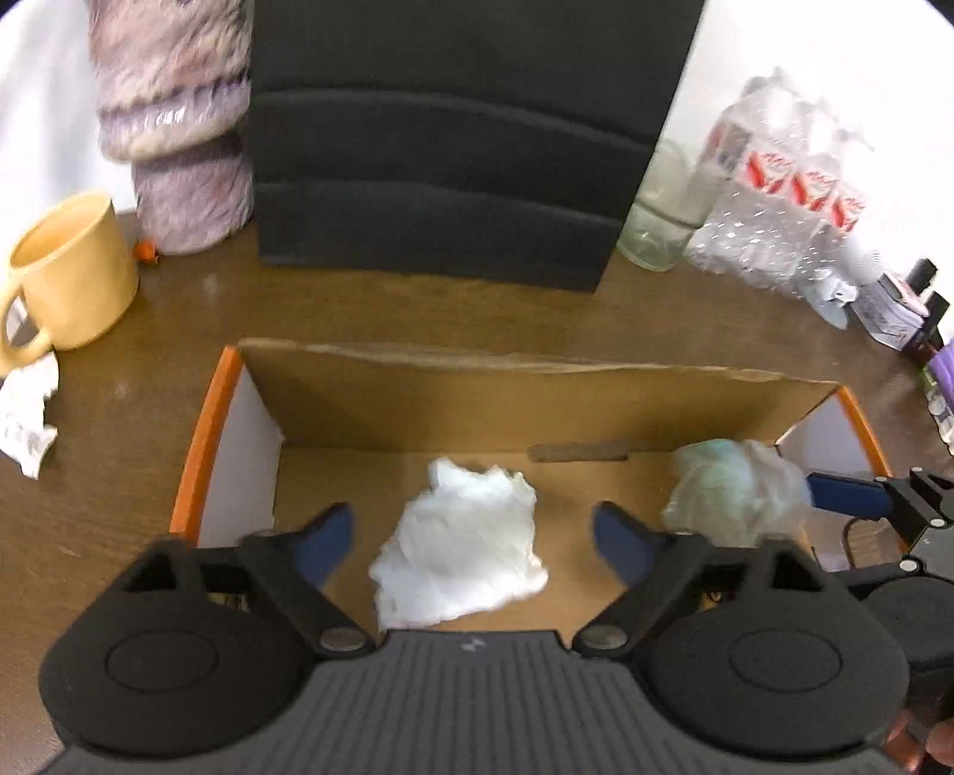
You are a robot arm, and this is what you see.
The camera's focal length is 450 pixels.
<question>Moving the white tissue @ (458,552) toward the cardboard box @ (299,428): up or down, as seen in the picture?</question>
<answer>Up</answer>
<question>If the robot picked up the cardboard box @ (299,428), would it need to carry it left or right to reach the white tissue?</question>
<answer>Right</answer>
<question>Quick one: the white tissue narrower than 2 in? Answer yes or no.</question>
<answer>No</answer>
